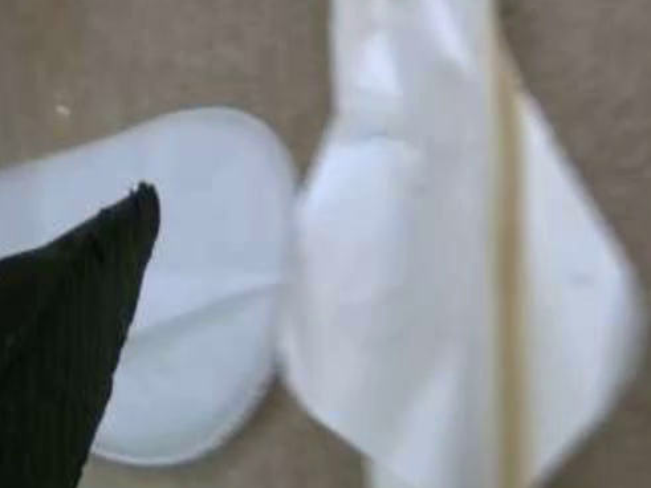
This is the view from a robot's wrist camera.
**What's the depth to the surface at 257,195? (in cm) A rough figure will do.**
Roughly 25 centimeters

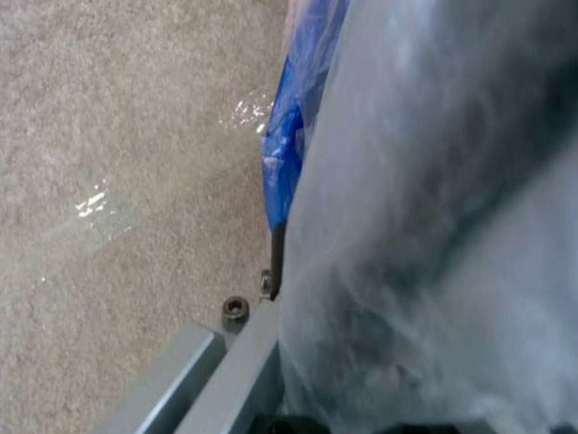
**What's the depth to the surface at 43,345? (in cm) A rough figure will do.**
Roughly 24 centimeters

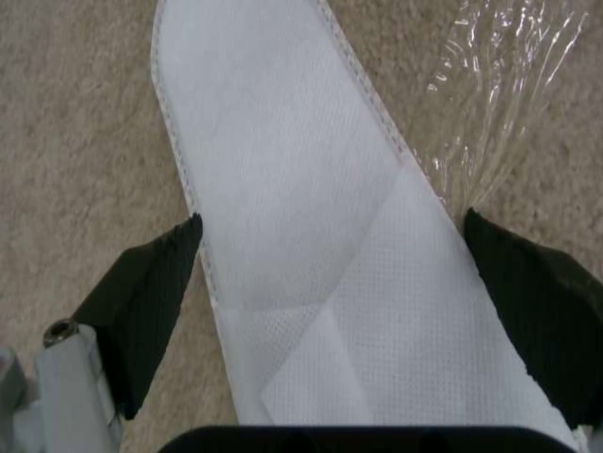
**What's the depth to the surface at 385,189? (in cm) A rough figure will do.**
Roughly 13 centimeters

